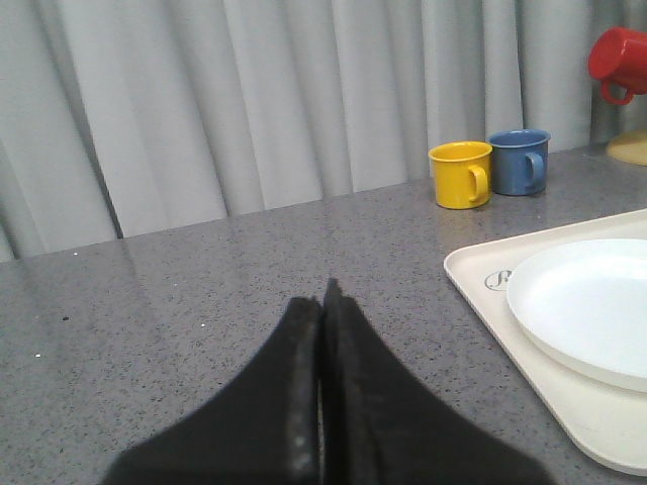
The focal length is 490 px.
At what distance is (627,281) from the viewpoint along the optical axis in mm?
426

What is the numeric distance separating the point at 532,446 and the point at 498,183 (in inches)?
16.32

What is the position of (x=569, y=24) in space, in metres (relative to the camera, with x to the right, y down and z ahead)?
(0.345, -0.275, 0.704)

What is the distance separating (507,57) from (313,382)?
73.0cm

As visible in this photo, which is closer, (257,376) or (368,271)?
(257,376)

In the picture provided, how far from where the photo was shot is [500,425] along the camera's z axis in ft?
1.025

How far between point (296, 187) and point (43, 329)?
0.371 metres

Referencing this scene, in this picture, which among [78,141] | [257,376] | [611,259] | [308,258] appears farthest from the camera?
[78,141]

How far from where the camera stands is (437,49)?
68.8cm

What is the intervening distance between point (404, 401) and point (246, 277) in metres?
0.493

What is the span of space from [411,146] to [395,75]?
0.359 feet

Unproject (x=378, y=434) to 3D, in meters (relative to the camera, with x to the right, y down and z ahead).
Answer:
(0.007, 0.028, 0.066)

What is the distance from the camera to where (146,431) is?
358 mm

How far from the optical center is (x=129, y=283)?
0.589 m

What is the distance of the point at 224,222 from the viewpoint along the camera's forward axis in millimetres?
725

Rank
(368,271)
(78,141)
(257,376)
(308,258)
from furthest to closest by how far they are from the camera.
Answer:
(78,141) → (308,258) → (368,271) → (257,376)

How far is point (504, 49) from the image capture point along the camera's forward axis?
707mm

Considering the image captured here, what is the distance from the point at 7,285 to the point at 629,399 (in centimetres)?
68.2

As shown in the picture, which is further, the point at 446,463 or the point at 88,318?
the point at 88,318

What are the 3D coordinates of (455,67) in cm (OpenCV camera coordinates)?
(18.5, -21.7, 70.5)

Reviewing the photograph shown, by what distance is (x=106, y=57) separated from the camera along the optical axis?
2.081 feet

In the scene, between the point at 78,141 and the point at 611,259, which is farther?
the point at 78,141

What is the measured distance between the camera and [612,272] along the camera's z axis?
1.435ft
